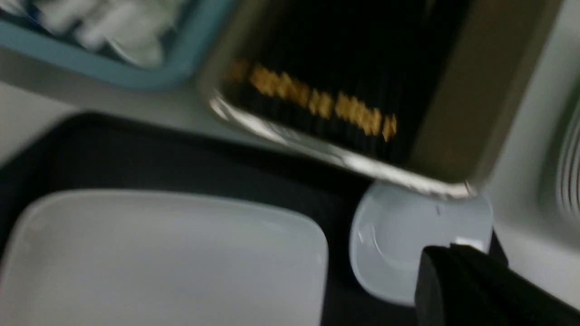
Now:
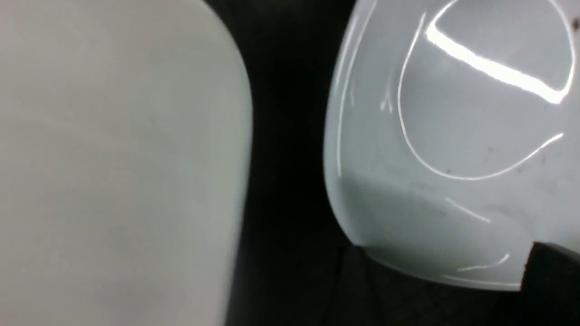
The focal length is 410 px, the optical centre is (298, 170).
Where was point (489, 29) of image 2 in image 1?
[412, 242]
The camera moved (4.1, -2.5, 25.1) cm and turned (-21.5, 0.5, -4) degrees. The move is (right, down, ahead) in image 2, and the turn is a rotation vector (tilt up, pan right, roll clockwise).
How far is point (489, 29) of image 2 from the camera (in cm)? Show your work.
In image 1: (412, 242)
Lens distortion: small
Corrected for the turn = (412, 242) rotated by (21.5, -0.5, 4) degrees = (408, 94)
Shift in x = 408 - 489 = -81 px
Pixels from centre = 408 - 298 = 110 px
Depth = (focal length * move right - pixels from centre * move ahead) / shift = (410 * 4.1 - 110 * 25.1) / (-81) = (1681 - 2761) / (-81) = -1080 / (-81) = 13.3 cm
